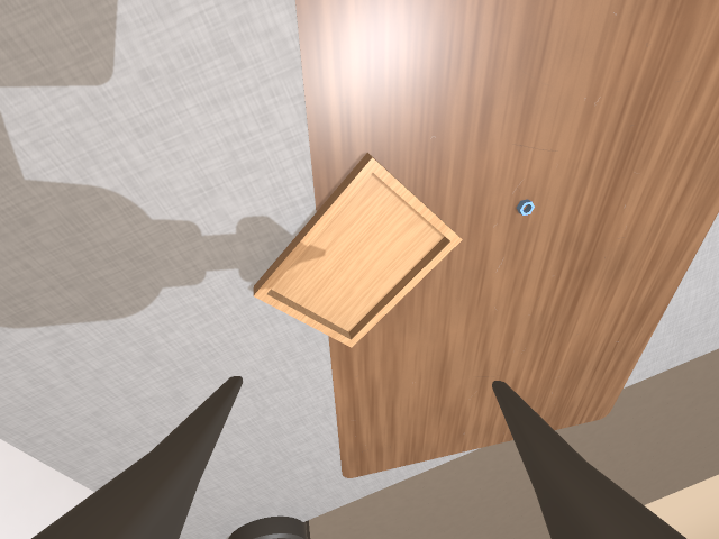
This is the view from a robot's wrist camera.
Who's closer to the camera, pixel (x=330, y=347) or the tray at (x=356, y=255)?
tray at (x=356, y=255)
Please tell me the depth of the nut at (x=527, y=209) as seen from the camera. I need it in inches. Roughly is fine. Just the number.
10
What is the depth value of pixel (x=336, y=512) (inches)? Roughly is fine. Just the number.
92
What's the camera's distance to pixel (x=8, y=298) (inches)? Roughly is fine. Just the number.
8
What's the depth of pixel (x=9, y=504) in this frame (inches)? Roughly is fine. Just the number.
13
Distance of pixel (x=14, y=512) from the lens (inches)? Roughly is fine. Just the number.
13
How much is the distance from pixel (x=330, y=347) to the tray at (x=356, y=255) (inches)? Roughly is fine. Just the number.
3
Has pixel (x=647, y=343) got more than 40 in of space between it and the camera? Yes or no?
no
